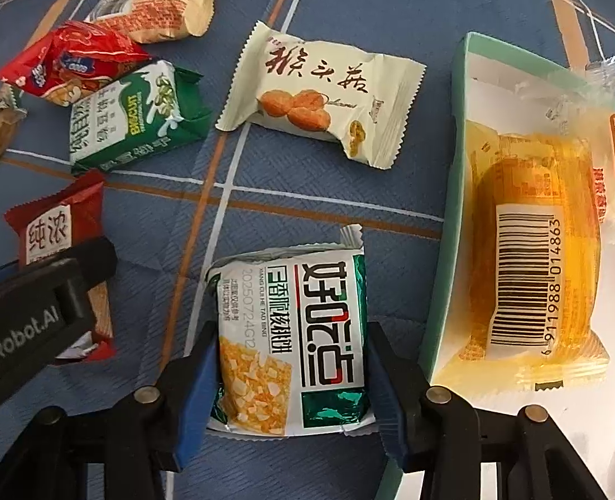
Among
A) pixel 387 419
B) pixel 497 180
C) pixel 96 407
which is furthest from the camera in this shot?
pixel 96 407

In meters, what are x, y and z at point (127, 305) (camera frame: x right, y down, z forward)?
(-0.080, 0.026, 0.138)

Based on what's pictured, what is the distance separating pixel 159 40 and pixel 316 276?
16.5 cm

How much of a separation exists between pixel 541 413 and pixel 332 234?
4.07 inches

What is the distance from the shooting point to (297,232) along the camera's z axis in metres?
0.14

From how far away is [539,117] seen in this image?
137 mm

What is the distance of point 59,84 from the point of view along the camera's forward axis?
13.7 centimetres

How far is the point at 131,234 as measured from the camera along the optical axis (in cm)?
14.5

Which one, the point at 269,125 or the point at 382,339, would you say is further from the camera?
the point at 269,125

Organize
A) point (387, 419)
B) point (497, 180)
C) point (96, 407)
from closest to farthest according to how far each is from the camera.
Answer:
point (387, 419) < point (497, 180) < point (96, 407)

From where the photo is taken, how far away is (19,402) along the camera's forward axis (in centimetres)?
12.6

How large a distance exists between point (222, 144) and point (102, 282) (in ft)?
0.27

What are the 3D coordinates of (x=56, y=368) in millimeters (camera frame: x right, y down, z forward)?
(-125, 61, 131)

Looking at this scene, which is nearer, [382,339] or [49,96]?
[382,339]

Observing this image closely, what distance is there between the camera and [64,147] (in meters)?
0.16

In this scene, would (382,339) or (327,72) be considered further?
(327,72)

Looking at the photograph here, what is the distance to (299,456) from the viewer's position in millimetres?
122

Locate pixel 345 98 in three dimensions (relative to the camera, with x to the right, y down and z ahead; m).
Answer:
(0.017, -0.065, 0.137)

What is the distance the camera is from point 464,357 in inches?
4.15

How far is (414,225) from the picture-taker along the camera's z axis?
14.1cm

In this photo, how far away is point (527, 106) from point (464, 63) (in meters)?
0.05

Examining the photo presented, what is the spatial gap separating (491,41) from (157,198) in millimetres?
181

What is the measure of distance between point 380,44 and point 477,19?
0.08 m
